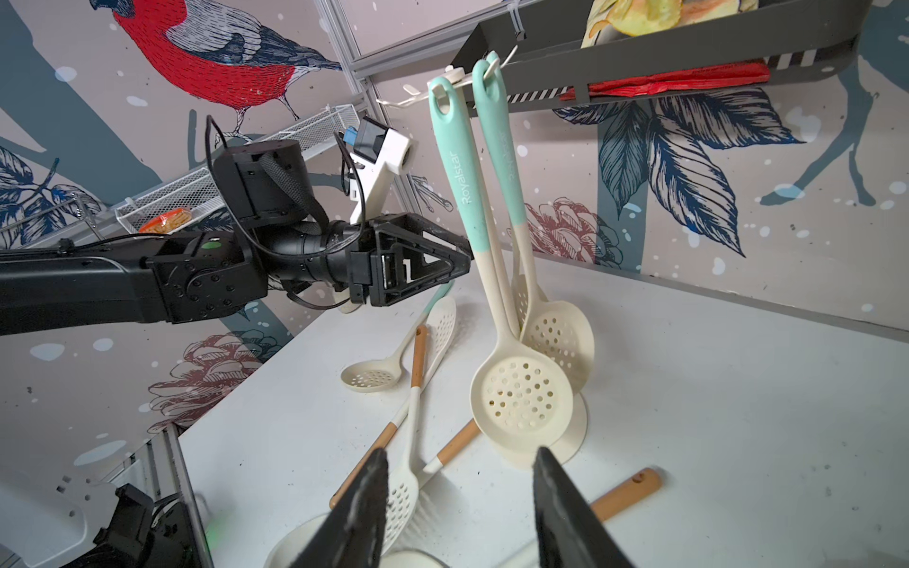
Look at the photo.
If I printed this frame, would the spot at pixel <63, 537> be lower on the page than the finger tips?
Yes.
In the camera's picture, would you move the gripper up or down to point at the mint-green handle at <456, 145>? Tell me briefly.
Up, in the image.
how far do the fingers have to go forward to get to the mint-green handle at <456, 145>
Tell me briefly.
Approx. 15.3 centimetres.
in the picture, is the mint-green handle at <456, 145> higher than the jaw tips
Yes.
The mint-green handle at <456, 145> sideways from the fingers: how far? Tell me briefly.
0.2 centimetres to the left.
